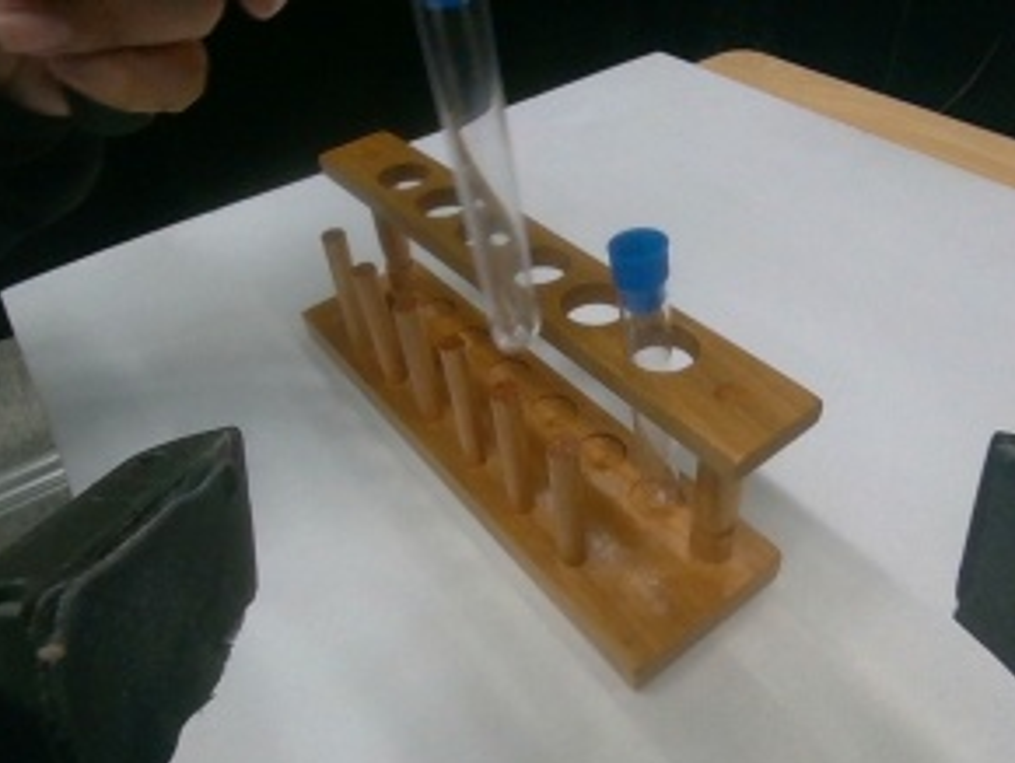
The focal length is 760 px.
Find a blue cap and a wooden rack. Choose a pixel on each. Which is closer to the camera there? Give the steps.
Blue cap: pixel (638, 246), depth ≈ 20.1 cm
Wooden rack: pixel (645, 565), depth ≈ 25.6 cm
Depths: 20.1 < 25.6
Closer: blue cap
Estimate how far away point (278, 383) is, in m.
0.361
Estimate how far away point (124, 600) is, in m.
0.064
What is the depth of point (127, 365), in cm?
38.0
